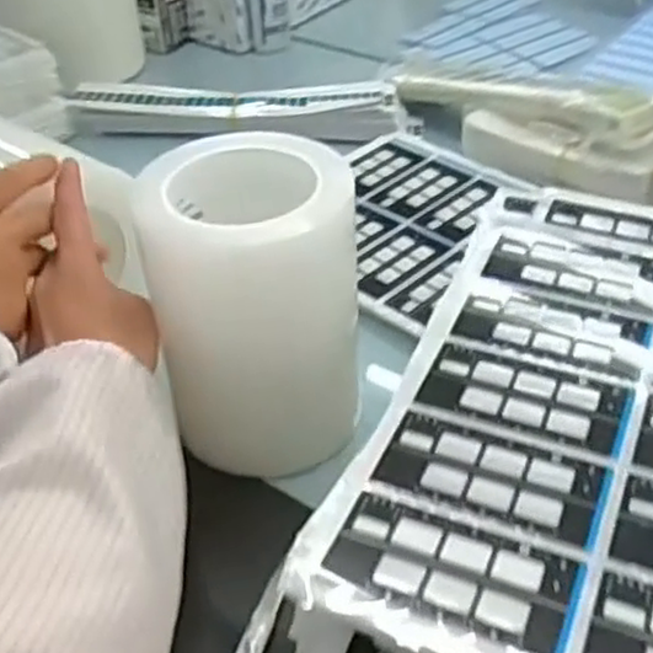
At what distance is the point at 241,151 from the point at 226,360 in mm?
113

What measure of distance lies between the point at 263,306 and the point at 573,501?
0.659 feet

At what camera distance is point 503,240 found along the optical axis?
481mm

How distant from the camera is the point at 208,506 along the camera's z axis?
0.501m

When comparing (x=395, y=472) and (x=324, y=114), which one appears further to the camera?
(x=324, y=114)

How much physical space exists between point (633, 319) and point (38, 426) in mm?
283

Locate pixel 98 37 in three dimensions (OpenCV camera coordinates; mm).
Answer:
(-225, -286, 872)

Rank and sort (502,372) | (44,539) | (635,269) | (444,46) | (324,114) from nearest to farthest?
1. (44,539)
2. (502,372)
3. (635,269)
4. (324,114)
5. (444,46)

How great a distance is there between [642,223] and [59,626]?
365 mm

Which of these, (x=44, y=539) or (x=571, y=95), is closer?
(x=44, y=539)

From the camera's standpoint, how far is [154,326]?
47.3 centimetres

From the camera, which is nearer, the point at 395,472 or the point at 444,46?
the point at 395,472

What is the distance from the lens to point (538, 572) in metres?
0.316

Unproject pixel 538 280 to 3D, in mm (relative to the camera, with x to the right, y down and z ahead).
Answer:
(110, -24, 455)

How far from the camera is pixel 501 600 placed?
30.8 centimetres

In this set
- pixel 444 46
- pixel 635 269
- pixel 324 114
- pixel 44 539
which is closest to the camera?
pixel 44 539

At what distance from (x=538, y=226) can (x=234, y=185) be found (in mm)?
171

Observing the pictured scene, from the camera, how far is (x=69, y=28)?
2.747 ft

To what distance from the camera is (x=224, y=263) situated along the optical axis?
0.461 metres

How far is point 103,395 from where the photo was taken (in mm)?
403

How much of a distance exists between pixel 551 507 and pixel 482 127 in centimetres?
47.4

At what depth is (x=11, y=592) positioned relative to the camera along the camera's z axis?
0.319 metres

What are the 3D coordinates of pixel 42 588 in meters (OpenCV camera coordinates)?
(-0.106, 0.098, 0.326)
